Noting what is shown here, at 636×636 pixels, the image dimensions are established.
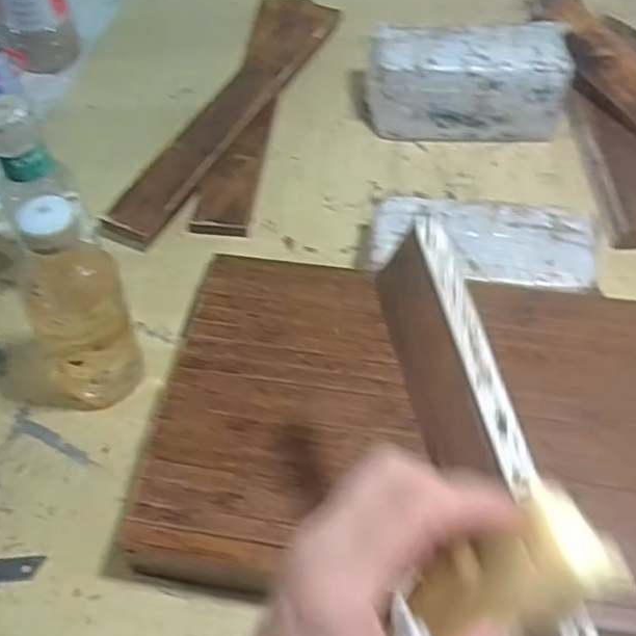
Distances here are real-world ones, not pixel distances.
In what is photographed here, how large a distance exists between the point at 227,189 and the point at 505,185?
30.8 cm

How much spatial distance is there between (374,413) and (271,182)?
340 millimetres

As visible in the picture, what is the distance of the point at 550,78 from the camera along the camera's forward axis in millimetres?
756

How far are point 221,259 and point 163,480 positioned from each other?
21.4 cm

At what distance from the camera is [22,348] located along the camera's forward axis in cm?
64.4

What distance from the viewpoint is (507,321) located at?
0.594 meters

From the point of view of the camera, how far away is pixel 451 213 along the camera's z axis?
667mm

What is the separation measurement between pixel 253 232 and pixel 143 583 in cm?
35.9

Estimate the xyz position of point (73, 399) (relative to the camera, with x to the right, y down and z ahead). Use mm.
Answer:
(-209, 69, 606)

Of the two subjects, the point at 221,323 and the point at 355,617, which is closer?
the point at 355,617

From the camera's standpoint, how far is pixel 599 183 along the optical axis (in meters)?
0.758

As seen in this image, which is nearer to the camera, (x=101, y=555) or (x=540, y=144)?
(x=101, y=555)

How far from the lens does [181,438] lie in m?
0.528

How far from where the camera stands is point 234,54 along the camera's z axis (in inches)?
37.35

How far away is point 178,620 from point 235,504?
97 millimetres

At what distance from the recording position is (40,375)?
62.1 centimetres

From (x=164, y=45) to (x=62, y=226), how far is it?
1.811ft

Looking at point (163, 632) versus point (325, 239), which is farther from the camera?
point (325, 239)

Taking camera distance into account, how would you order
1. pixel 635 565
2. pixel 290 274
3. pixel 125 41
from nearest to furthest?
pixel 635 565 → pixel 290 274 → pixel 125 41

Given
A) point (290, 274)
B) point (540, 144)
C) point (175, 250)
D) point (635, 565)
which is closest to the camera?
point (635, 565)

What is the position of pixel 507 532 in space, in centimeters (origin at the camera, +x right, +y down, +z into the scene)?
(7.0, 7.9, 26.4)

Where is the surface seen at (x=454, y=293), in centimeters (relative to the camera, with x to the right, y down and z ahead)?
(6.4, -1.2, 33.5)

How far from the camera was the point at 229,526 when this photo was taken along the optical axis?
49.6cm
